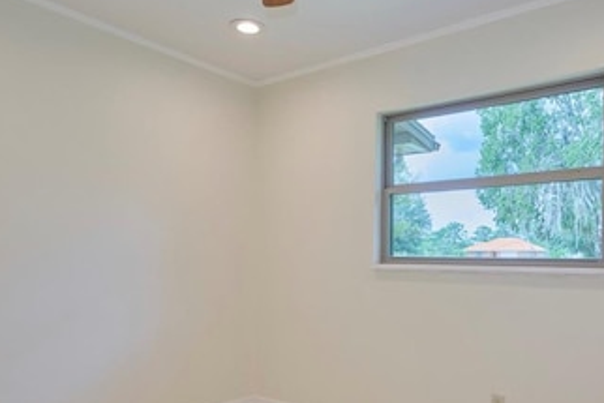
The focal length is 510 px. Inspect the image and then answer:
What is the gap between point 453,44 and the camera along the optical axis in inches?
115

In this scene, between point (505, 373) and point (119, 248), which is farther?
point (119, 248)

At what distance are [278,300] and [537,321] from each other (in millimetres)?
1867

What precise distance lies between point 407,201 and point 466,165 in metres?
0.45

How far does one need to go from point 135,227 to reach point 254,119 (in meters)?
1.25

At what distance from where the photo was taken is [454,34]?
290 centimetres

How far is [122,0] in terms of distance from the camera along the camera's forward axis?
114 inches

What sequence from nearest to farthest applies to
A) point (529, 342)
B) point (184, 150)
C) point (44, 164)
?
point (529, 342) → point (44, 164) → point (184, 150)

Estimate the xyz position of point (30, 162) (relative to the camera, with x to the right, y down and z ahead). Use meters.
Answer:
(-1.36, -0.18, 2.86)

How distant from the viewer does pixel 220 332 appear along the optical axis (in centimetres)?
362

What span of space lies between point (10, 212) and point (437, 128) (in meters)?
2.36

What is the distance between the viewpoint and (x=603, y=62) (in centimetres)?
232

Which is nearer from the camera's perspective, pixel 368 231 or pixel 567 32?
pixel 567 32

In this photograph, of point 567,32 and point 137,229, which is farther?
point 137,229

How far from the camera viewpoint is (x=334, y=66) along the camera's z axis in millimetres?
3498

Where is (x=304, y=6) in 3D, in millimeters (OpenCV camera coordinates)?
(40, -999, 2790)

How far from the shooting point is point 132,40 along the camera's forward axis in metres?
3.33

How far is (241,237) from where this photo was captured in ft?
12.6

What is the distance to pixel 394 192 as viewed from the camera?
322 cm

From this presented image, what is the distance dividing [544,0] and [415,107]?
88 cm

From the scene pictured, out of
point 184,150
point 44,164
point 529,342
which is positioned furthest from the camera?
point 184,150

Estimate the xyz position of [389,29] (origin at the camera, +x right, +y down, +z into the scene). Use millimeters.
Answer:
(522, -974, 2986)

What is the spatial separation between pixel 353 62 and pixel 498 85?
104cm
